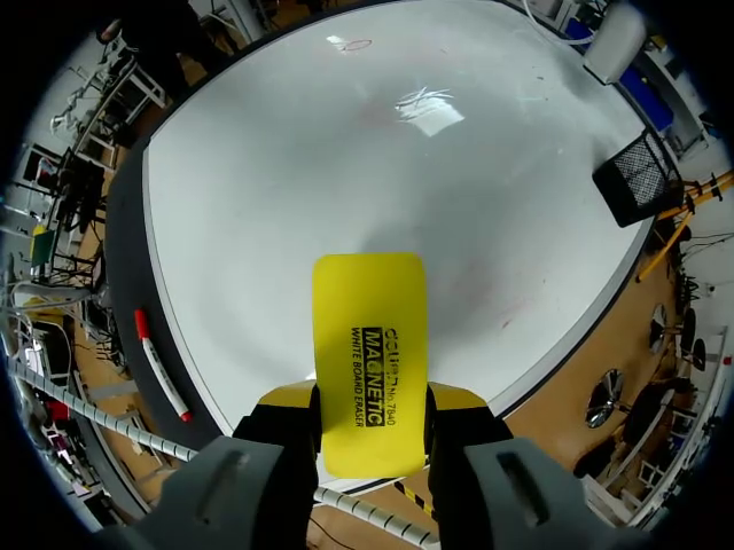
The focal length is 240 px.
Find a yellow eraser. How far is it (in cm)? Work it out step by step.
Location: (371, 309)
Edge pixels: (315, 365), (427, 365)
Size in the image = 427 - 315 = 112 px
Real size ~ 4.4 cm
Depth = focal length * real size / size in the image = 240 * 4.4 / 112 = 9.4 cm
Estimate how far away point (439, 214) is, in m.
0.178
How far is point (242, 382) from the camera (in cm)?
17.9
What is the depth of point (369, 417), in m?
0.087
